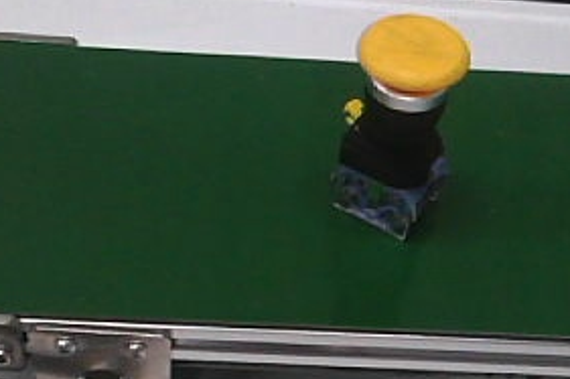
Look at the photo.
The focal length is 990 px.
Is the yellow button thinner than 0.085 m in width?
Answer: yes
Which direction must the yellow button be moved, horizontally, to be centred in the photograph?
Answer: left
